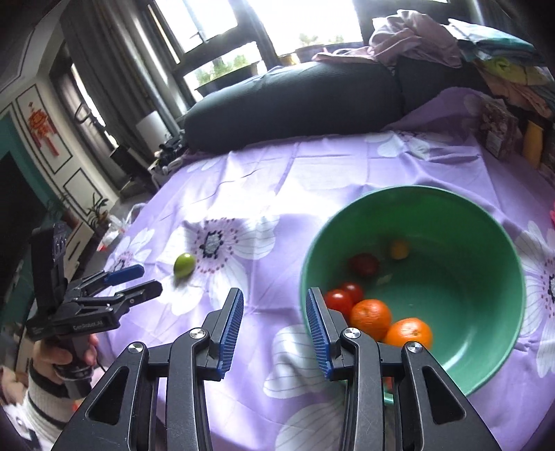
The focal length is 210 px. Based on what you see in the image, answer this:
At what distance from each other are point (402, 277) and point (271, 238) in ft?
0.573

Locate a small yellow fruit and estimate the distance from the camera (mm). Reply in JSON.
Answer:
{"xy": [399, 249], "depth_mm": 215}

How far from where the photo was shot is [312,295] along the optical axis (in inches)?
4.34

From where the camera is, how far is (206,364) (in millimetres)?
62

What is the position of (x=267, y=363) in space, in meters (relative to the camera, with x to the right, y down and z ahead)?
(-0.009, 0.122, 0.183)

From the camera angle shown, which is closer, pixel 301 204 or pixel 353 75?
pixel 301 204

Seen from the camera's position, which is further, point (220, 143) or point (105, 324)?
point (220, 143)

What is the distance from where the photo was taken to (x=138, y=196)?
6.142 feet

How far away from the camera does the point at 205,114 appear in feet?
2.103

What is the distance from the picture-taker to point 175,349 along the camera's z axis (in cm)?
6.4

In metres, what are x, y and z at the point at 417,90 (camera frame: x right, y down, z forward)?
(0.349, -0.367, 0.348)

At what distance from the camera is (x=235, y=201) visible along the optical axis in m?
0.392

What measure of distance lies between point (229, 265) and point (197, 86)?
4.900 feet

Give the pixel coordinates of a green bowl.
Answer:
(492, 263)

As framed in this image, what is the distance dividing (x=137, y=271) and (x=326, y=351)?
27.0 centimetres

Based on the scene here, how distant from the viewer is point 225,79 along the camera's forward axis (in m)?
1.087

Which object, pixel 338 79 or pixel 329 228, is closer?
pixel 329 228

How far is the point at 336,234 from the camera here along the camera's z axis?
0.671ft

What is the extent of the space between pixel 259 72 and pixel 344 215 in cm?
130.1
